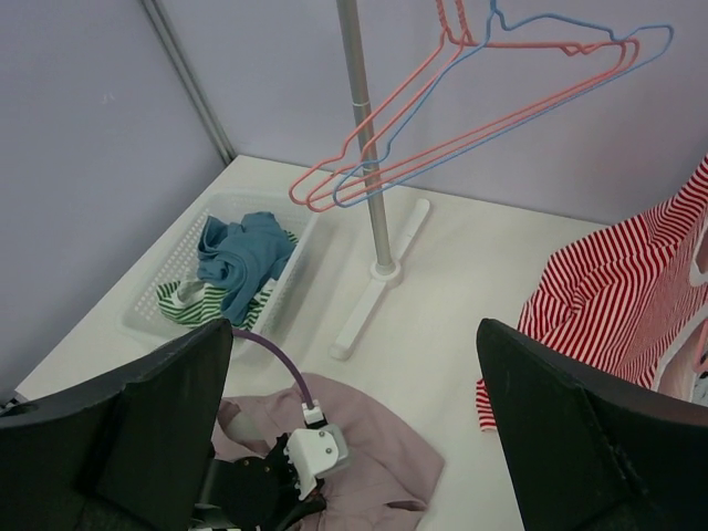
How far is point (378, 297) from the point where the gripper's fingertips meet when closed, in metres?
0.596

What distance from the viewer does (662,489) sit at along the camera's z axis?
60 mm

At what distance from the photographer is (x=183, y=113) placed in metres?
0.997

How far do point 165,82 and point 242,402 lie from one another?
2.324 ft

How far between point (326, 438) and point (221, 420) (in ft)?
0.960

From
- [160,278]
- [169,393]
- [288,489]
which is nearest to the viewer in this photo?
[169,393]

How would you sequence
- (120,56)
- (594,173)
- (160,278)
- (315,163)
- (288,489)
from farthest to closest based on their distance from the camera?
(315,163) > (120,56) > (160,278) > (594,173) > (288,489)

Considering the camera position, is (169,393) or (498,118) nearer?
(169,393)

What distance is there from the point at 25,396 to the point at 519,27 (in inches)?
39.51

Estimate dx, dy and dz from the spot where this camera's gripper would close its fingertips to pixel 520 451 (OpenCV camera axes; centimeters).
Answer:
(4.3, 2.7, -3.9)

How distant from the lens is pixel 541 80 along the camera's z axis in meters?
0.627

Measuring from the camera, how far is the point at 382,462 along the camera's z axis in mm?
589

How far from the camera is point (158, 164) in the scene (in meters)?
0.977

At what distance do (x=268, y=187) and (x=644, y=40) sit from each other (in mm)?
752

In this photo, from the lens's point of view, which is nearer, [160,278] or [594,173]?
[594,173]

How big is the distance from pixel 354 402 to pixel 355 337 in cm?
10.2

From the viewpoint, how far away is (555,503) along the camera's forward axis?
0.091 m

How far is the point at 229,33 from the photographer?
829 millimetres

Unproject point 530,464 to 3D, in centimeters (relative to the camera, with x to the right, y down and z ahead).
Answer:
(4.2, 4.7, 10.4)

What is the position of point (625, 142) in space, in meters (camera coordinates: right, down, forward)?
(0.399, -0.191, 0.640)

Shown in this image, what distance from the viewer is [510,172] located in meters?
0.780

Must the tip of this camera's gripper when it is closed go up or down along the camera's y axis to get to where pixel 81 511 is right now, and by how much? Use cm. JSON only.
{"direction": "down", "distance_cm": 2.0}

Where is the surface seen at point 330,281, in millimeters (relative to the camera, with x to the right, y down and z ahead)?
(-52, 21, 806)

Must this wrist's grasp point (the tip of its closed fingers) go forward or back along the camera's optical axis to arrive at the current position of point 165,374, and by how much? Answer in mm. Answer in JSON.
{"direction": "back", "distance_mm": 52}

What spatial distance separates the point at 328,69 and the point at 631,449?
82.9cm

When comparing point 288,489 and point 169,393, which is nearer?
point 169,393

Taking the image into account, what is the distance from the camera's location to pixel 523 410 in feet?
0.355
